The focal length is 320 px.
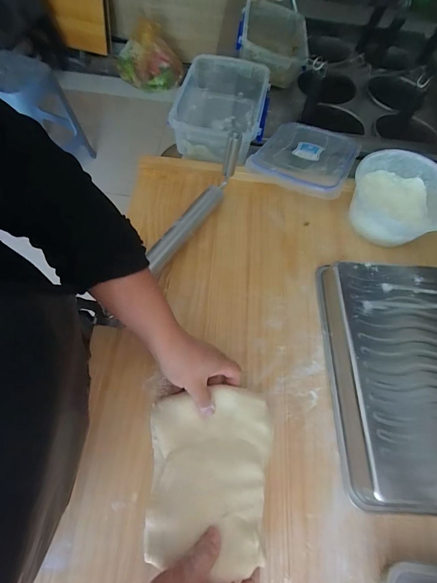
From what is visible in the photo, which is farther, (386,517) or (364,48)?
(364,48)

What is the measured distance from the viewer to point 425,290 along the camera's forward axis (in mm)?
494

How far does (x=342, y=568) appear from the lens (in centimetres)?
37.8

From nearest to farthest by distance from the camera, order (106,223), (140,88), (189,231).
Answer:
(106,223) < (189,231) < (140,88)

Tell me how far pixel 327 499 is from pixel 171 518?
0.600 ft

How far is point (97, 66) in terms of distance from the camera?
2021 millimetres

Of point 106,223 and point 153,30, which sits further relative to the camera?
point 153,30

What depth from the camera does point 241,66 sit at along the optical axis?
2.292ft

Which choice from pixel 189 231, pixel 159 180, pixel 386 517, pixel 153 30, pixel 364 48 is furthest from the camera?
pixel 153 30

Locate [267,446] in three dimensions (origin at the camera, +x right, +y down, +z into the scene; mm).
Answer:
(56, 176, 391)

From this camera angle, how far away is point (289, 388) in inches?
17.89

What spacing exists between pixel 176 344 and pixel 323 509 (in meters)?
0.257

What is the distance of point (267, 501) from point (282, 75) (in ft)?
2.981

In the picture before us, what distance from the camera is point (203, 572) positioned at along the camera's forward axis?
1.036 ft

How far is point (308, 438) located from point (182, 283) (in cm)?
27.5

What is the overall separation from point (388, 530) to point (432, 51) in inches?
51.36

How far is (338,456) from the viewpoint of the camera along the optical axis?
42.7 cm

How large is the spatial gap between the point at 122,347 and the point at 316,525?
0.314 meters

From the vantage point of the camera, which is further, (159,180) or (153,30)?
(153,30)

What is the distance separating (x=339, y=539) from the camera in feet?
1.276

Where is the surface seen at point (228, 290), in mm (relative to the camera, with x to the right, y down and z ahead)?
(15, -4, 527)

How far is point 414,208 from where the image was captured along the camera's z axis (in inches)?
22.39

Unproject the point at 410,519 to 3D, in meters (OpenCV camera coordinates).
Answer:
(0.221, 0.259, 0.403)
